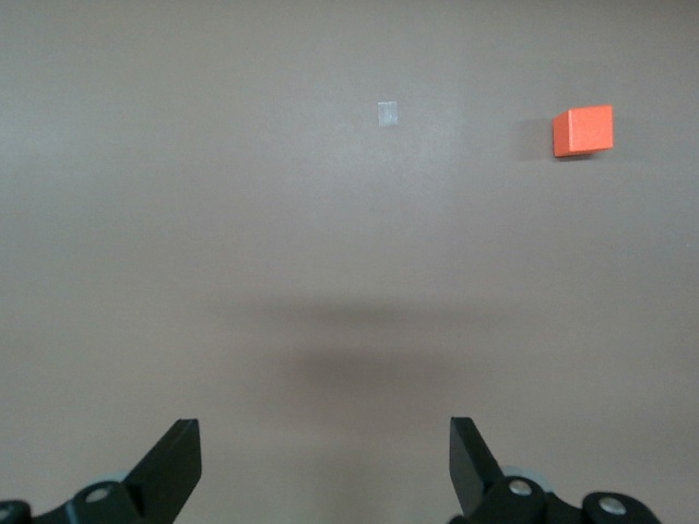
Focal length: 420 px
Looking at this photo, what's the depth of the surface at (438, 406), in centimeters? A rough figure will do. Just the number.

59

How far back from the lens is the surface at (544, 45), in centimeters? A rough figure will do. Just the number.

52

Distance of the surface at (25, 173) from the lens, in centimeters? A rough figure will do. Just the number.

60

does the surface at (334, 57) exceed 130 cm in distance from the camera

no

